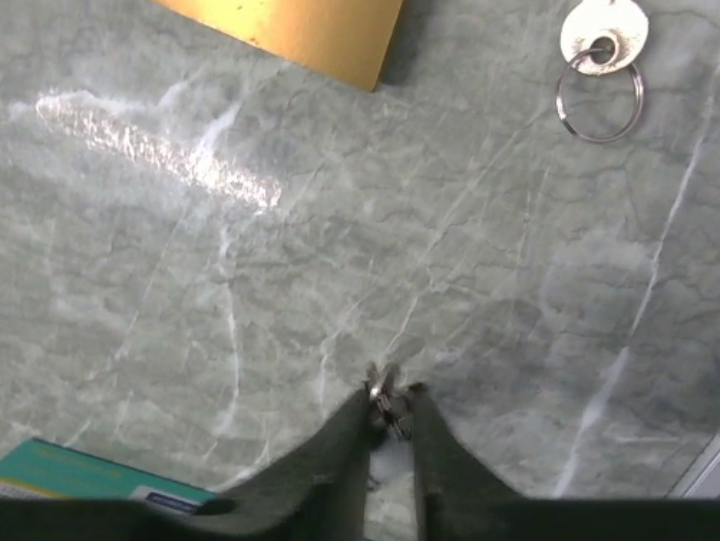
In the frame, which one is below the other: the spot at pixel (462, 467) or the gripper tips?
the spot at pixel (462, 467)
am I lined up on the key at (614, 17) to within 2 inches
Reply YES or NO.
NO
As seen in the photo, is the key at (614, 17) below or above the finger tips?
above
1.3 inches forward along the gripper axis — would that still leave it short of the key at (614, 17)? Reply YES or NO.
YES
